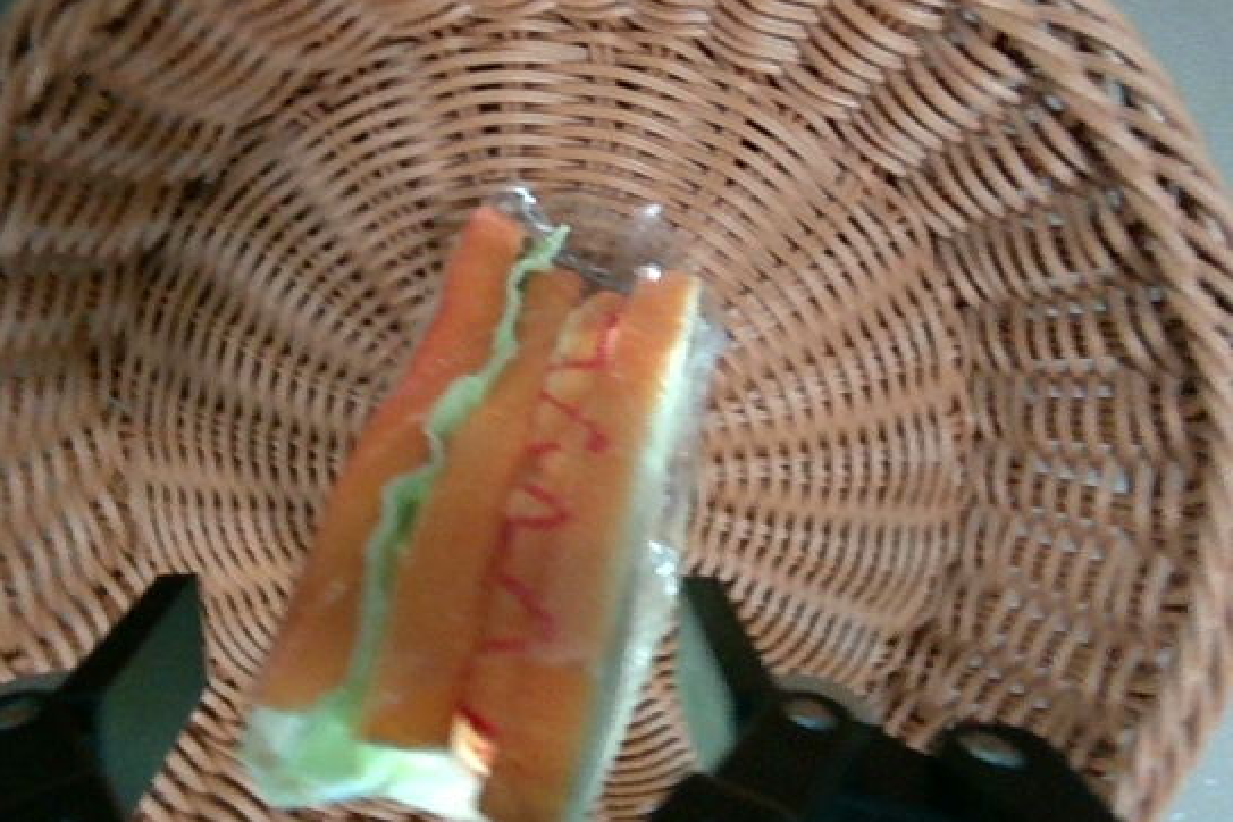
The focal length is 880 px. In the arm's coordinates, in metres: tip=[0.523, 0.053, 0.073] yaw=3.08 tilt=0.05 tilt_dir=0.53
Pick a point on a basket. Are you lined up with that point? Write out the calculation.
Basket: pixel (76, 330)
Spot straight below the gripper: (447, 598)
Offset right in the image ≈ -0.095 m
Offset up in the image ≈ 0.040 m
Image right, in the arm's axes = (cos(yaw), sin(yaw)) = (cos(3.08), sin(3.08)) = (-0.998, 0.062)
Image up, in the arm's axes = (-sin(yaw), cos(yaw)) = (-0.062, -0.998)
Move = offset right × image right + offset up × image up = -0.095 × (-0.998, 0.062) + 0.040 × (-0.062, -0.998) = (0.092, -0.046) m
Goal = tip + move = (0.523, 0.053) + (0.092, -0.046) = (0.615, 0.007) m
Length of the move = √(0.092² + (-0.046)²) = 0.103 m
Lined up (within 0.02 m)? 0.103 ≥ 0.02, so no
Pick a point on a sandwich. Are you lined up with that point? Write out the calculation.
Sandwich: pixel (496, 636)
Spot straight below the gripper: (447, 598)
Offset right in the image ≈ 0.012 m
Offset up in the image ≈ 0.020 m, after correcting for the viewing angle (in raw pixels, the point is below the landing spot)
Image right, in the arm's axes = (cos(yaw), sin(yaw)) = (cos(3.08), sin(3.08)) = (-0.998, 0.062)
Image up, in the arm's axes = (-sin(yaw), cos(yaw)) = (-0.062, -0.998)
Move = offset right × image right + offset up × image up = 0.012 × (-0.998, 0.062) + 0.020 × (-0.062, -0.998) = (-0.013, -0.019) m
Goal = tip + move = (0.523, 0.053) + (-0.013, -0.019) = (0.510, 0.034) m
Length of the move = √((-0.013)² + (-0.019)²) = 0.023 m
Lined up (within 0.02 m)? 0.023 ≥ 0.02, so no
